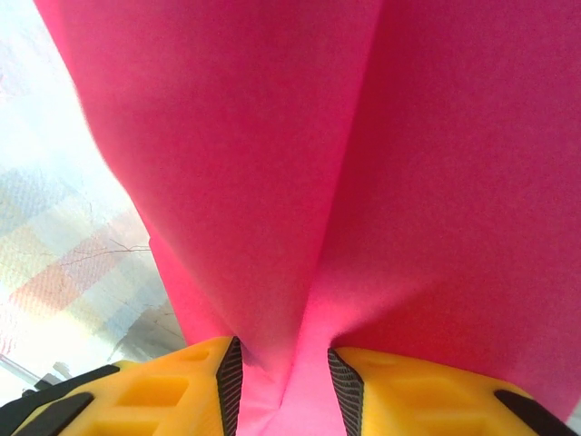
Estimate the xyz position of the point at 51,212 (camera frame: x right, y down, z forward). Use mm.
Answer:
(-72, -2, 108)

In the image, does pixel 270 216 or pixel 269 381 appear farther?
pixel 269 381

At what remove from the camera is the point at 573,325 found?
0.188ft

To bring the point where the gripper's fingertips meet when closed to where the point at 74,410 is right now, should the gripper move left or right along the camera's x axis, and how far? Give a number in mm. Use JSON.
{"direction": "left", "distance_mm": 36}

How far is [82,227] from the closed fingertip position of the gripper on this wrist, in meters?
0.070

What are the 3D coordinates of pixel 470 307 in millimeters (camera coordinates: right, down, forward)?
(33, 16, 62)

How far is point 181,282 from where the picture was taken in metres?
0.091

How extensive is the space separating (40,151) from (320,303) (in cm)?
7.8

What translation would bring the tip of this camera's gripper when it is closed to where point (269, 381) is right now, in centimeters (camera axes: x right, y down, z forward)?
(-0.6, 1.2, 1.0)

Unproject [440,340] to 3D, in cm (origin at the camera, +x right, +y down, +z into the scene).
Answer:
(3.0, 2.3, 6.9)

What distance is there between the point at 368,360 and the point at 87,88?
0.076 m

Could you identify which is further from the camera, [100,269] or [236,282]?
[100,269]

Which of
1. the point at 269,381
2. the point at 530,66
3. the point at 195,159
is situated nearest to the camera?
the point at 530,66

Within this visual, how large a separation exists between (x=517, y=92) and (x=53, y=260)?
151mm

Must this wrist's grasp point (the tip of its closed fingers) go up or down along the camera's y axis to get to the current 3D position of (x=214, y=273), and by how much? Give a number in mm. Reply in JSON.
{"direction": "up", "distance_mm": 23}

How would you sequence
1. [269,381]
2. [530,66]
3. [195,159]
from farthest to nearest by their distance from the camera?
[269,381] > [195,159] > [530,66]

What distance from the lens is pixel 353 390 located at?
7.4 centimetres

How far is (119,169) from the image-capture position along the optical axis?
2.92 inches

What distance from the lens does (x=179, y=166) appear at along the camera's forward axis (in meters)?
0.067

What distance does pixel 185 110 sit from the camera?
0.060 metres

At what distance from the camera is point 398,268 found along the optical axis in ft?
0.210

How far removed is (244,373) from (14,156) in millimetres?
88

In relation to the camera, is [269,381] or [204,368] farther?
[269,381]

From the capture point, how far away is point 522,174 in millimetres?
49

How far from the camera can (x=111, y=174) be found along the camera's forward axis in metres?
0.079

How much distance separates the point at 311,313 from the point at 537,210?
1.88 inches

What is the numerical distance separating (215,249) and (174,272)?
1.9 centimetres
